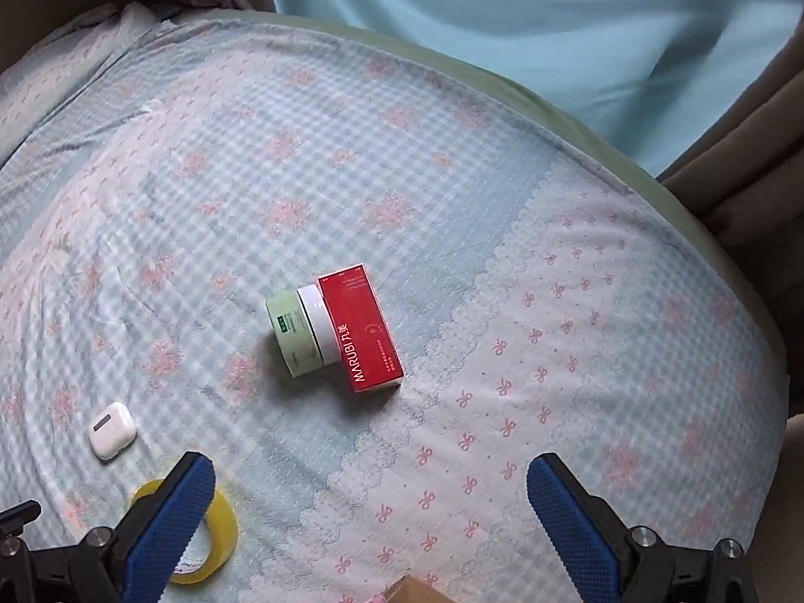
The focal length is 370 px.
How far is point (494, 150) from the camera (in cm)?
39.0
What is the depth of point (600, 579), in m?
0.062
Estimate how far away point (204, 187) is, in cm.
37.6
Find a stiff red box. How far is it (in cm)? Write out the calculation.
Position in the image: (369, 356)
Edge pixels: (338, 271), (380, 387)
Span in the image = √((380 - 338)² + (387 - 271)²) = 123 px
True span ≈ 10.4 cm
Distance from the camera = focal length · true span / span in the image = 370 · 10.4 / 123 = 31.3 cm
